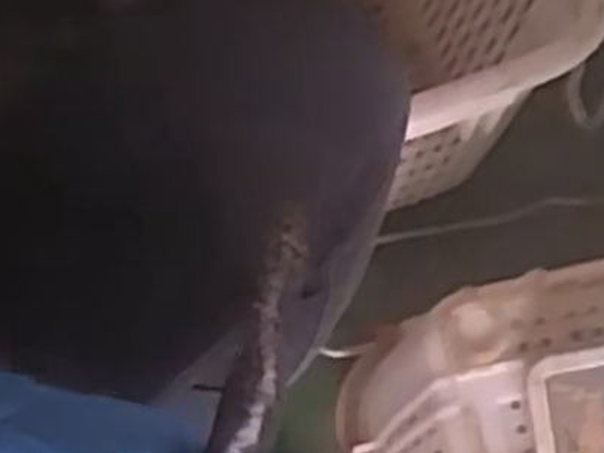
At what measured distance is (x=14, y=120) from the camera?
0.509m

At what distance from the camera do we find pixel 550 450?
57.8 centimetres

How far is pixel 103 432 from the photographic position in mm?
362

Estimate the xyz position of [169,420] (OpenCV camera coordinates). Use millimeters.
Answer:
(-43, 63, 385)

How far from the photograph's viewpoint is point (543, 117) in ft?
3.312

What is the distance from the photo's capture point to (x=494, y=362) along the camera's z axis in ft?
2.000

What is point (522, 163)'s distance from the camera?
992 millimetres

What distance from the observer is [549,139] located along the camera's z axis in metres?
1.007

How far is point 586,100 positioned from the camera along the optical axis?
0.743m

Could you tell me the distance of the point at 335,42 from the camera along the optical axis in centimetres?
48.4
